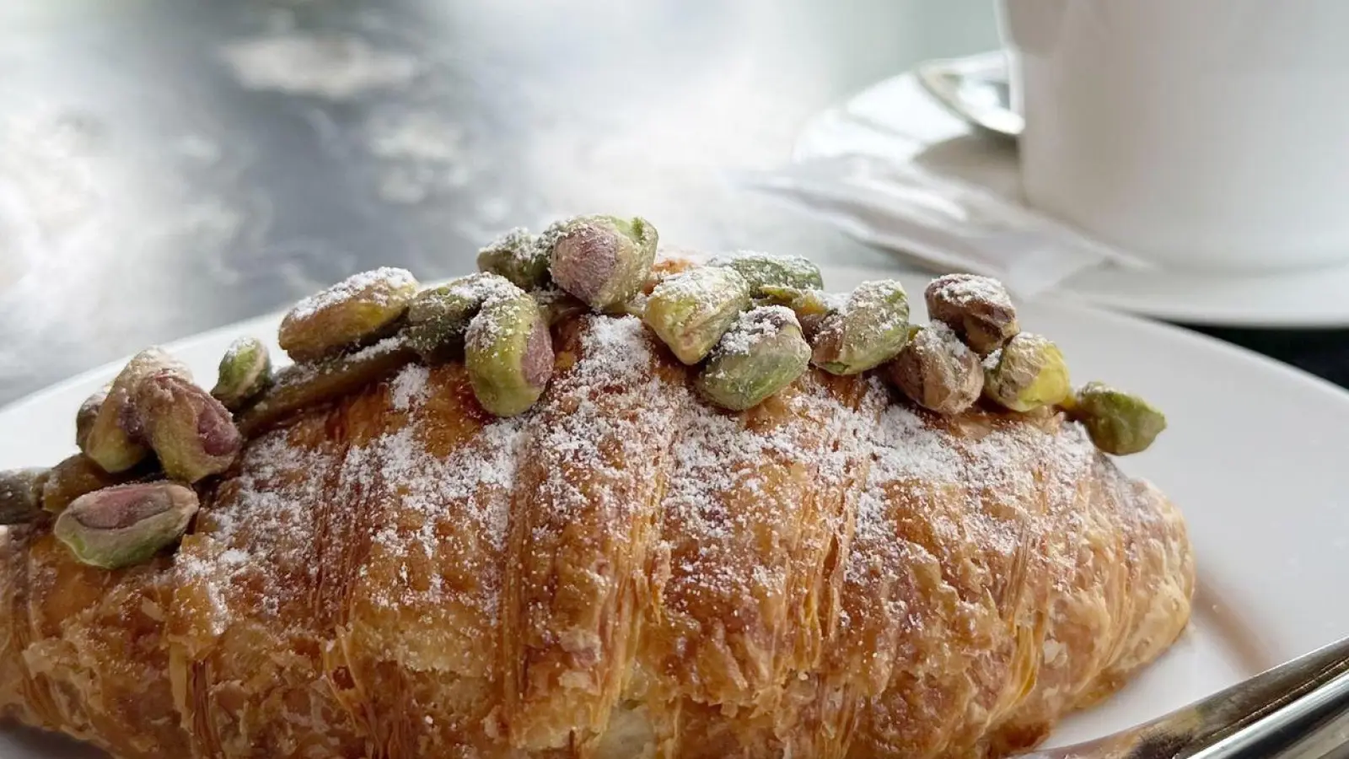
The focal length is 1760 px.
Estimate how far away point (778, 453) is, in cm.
21.8
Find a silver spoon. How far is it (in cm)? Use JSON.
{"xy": [975, 92], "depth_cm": 42.5}
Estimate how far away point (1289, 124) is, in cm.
32.1
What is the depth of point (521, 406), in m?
0.220
